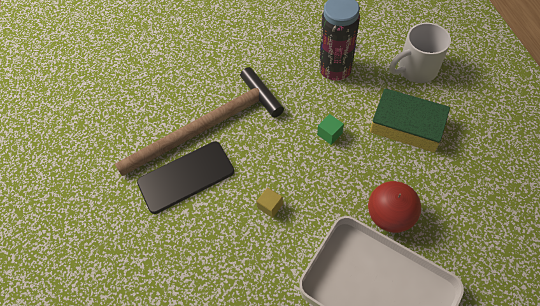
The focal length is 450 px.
estimated 3D distance, the cube located at (269, 202) to the hammer located at (206, 122): 19.3 cm.
true distance the surface at (413, 217) to the mug located at (419, 60): 29.2 cm.
viewer distance to the hammer located at (206, 122): 78.0 cm.
the mug located at (419, 60) camera range: 77.5 cm.
measured distance the surface at (147, 248) to the surface at (335, 251): 29.1 cm.
